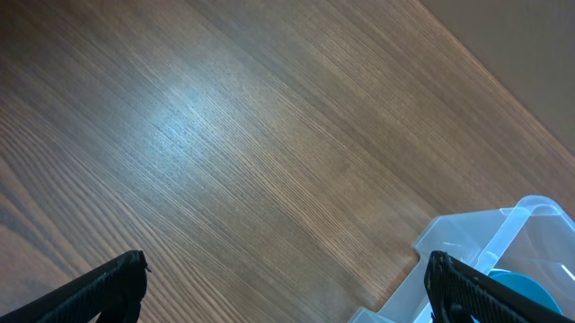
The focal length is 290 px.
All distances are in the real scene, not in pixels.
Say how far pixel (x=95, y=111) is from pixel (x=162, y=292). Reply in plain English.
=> 22.1 centimetres or so.
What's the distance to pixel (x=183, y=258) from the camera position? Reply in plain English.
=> Approximately 33.0 centimetres.
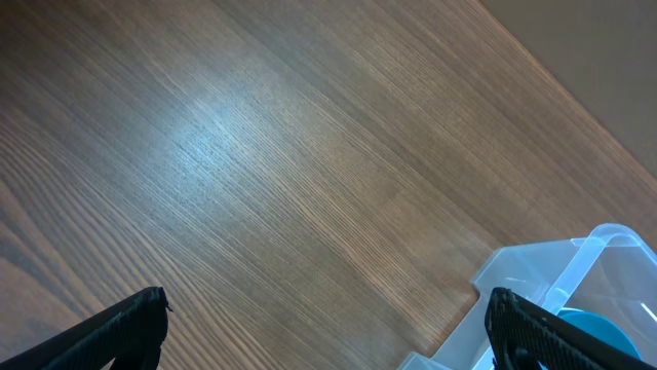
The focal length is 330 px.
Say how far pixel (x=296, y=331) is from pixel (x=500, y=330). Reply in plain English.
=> 28.5 centimetres or so.
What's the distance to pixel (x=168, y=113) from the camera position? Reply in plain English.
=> Approximately 35.0 centimetres.
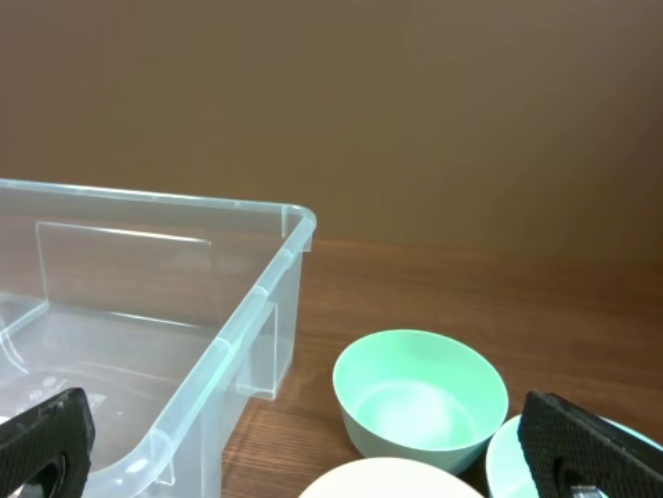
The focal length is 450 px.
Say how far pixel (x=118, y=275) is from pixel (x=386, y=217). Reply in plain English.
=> 34.8 centimetres or so.
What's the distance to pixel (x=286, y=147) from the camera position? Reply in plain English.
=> Approximately 59.4 centimetres.
